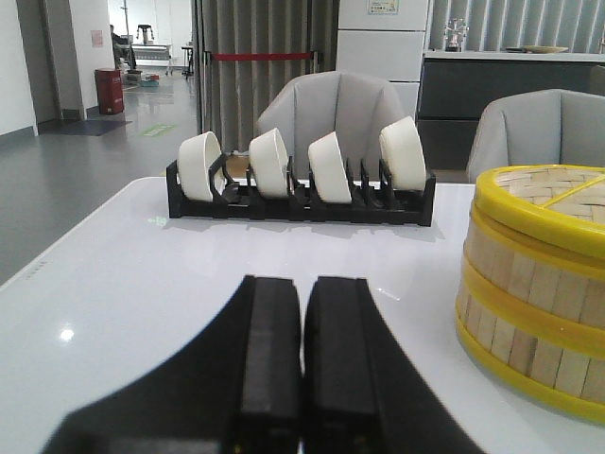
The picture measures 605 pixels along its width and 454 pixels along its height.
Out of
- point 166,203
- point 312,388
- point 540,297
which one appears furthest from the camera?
point 166,203

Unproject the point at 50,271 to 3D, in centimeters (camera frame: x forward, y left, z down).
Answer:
(54.9, 29.7, 7.7)

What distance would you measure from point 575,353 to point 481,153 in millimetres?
723

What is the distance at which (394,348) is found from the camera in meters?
0.090

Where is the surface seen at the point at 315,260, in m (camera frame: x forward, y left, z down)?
(0.589, -0.015, 0.069)

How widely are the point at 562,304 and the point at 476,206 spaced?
0.107 metres

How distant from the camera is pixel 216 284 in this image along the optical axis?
53.0cm

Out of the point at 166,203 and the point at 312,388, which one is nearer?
the point at 312,388

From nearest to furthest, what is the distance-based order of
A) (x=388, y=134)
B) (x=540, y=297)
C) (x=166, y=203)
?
(x=540, y=297) < (x=388, y=134) < (x=166, y=203)

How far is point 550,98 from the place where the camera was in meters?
1.077

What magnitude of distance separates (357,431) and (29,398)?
1.238 feet

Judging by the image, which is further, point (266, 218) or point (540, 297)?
point (266, 218)

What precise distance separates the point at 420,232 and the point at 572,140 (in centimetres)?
57.6

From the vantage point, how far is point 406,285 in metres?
0.537

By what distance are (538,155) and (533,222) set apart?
2.600 feet

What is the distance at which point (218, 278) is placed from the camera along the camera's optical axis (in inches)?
21.34

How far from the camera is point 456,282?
0.547 m

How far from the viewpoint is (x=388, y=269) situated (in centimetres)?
57.4

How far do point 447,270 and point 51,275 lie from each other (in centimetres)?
47.0

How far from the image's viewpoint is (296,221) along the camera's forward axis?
712 millimetres

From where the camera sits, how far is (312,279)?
543 mm

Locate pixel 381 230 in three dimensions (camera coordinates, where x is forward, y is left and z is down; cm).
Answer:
(68.8, -11.6, 3.6)

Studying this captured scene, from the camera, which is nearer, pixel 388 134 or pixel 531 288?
pixel 531 288
